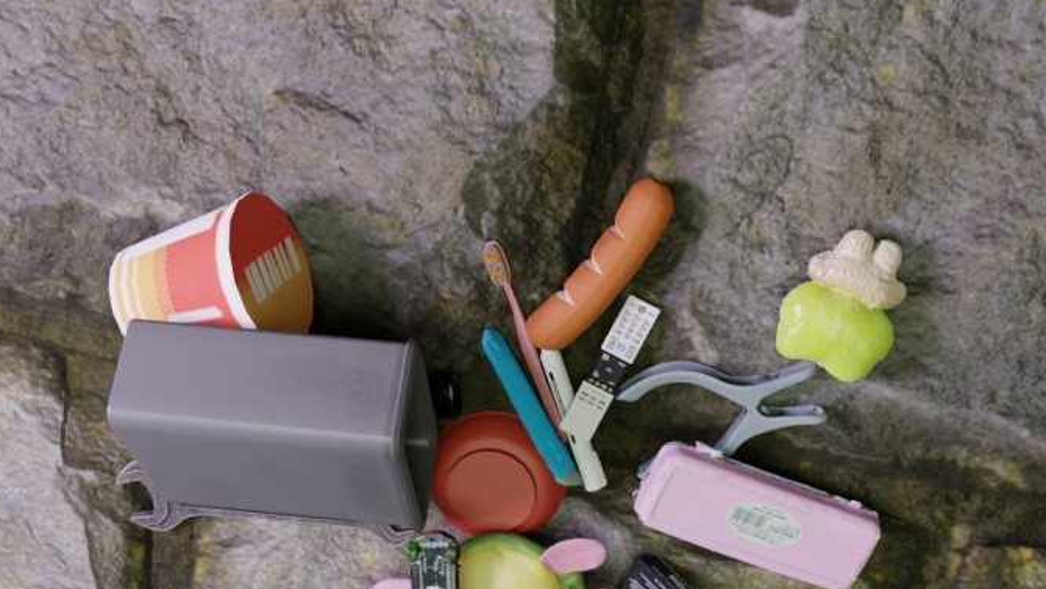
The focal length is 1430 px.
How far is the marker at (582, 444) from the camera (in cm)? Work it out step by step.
Opposite edges: (549, 349), (598, 491)
Actual size parallel to the image plane ≈ 12.5 cm
Size in the image = √((598 − 549)² + (491 − 349)²) = 150 px
Distance from the camera = focal length × actual size / size in the image = 1430 × 12.5 / 150 = 119.2 cm
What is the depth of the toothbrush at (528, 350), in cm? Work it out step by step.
Opposite edges: (487, 241), (559, 433)
Actual size parallel to the image plane ≈ 16.9 cm
Size in the image = √((559 − 487)² + (433 − 241)²) = 205 px
Distance from the camera = focal length × actual size / size in the image = 1430 × 16.9 / 205 = 117.9 cm
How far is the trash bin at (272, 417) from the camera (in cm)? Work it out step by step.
Opposite edges: (107, 421), (436, 435)
Actual size parallel to the image plane ≈ 26.0 cm
Size in the image = √((436 − 107)² + (435 − 421)²) = 329 px
Distance from the camera = focal length × actual size / size in the image = 1430 × 26.0 / 329 = 113.0 cm
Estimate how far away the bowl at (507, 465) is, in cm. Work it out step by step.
Opposite edges: (431, 490), (566, 490)
Actual size parallel to the image plane ≈ 11.5 cm
Size in the image = 566 − 431 = 135 px
Distance from the camera = focal length × actual size / size in the image = 1430 × 11.5 / 135 = 121.8 cm
